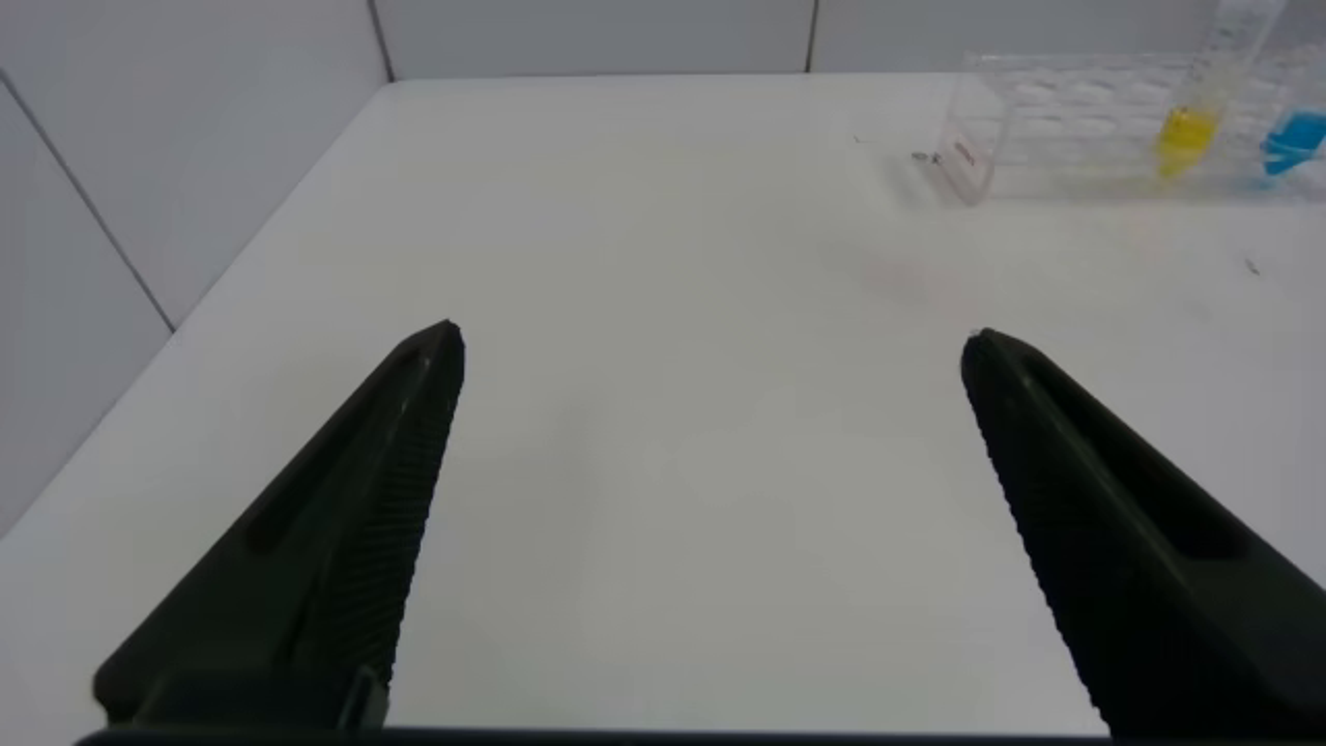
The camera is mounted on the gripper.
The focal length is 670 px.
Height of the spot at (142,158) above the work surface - 8.1 centimetres
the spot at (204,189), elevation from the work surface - 4.6 centimetres
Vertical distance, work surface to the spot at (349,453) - 16.3 centimetres
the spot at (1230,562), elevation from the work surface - 16.3 centimetres
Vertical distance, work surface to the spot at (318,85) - 4.3 centimetres
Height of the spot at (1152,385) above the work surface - 0.0 centimetres
